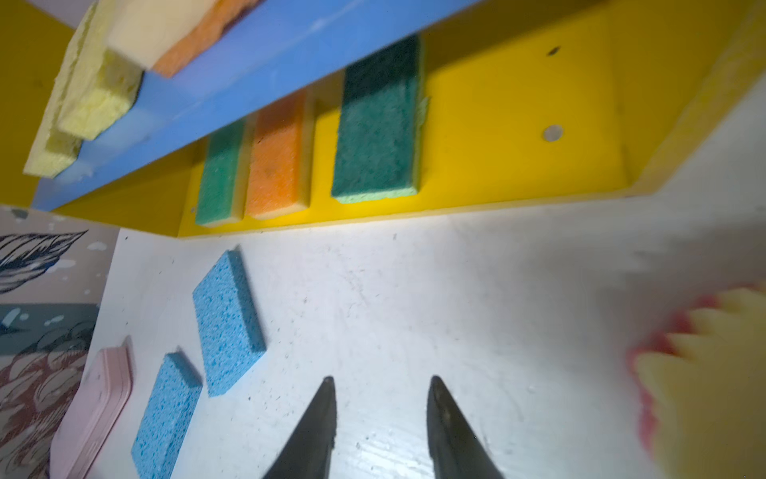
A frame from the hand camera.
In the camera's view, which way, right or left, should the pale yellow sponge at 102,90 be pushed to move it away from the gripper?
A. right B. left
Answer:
B
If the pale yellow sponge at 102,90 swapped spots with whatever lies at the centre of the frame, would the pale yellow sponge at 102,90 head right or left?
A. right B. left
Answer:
A
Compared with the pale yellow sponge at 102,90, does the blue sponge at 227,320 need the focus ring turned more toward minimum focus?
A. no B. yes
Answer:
A
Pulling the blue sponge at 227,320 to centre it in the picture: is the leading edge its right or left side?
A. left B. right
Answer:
B
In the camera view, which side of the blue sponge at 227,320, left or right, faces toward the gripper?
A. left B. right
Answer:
B
